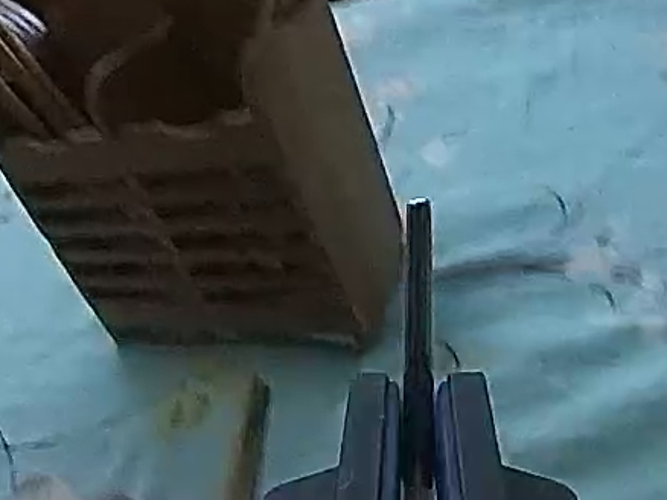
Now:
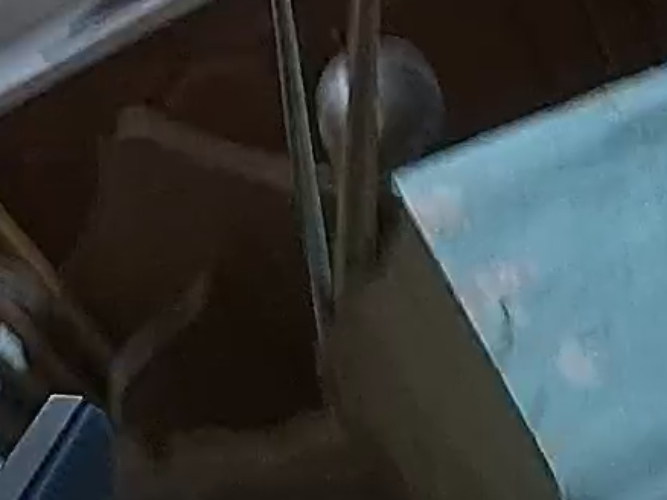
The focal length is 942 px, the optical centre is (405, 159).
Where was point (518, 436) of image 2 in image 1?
[377, 176]
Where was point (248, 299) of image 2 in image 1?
[196, 40]
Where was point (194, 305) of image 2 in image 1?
[156, 37]
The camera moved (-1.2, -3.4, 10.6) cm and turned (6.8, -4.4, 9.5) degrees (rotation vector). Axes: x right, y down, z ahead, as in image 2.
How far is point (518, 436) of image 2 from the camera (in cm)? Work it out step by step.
In image 1: (377, 176)
Lens distortion: too large to triangulate
Estimated depth ≈ 28.7 cm
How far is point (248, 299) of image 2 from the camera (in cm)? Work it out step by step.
In image 1: (196, 40)
Lens distortion: small
Without the rotation = (196, 40) rotated by (-6.8, 4.4, -9.5) degrees = (264, 182)
Disparity in y = 182 - 299 = -117 px
Pixels from centre = 182 - 159 = 23 px
Depth = (focal length · move down - pixels from centre · move ahead) / disparity = (942 · (-3.4) - 23 · 10.6) / (-117) = (-3202.8 - 243.8) / (-117) = -3446.6 / (-117) = 29.5 cm
